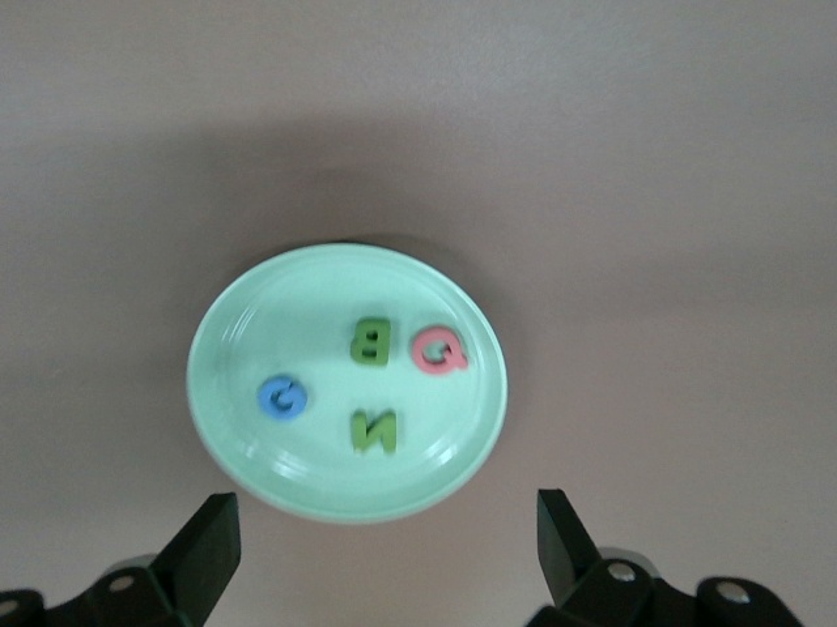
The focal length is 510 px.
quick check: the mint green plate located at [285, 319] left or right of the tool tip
left
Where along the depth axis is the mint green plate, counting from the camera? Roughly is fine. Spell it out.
three hundred twenty millimetres
